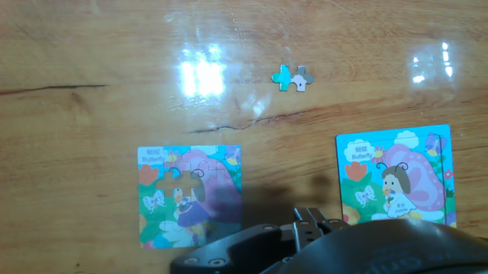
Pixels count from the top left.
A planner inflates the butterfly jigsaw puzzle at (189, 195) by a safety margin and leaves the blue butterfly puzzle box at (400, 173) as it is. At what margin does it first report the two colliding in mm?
120
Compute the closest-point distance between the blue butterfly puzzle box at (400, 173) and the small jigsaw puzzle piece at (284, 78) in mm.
85
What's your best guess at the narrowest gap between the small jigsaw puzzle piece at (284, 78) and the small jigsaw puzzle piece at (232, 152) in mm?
85
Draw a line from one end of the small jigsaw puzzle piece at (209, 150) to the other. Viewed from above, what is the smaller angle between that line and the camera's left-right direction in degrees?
0
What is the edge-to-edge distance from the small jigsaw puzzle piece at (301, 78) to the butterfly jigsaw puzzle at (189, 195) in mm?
99
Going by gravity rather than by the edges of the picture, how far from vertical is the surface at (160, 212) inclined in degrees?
88
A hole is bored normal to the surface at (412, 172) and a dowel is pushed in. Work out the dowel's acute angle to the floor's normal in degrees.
1
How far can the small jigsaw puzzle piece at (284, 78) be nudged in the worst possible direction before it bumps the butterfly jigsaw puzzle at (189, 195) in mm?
85
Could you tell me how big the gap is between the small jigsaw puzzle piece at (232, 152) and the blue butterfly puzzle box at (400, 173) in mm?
120
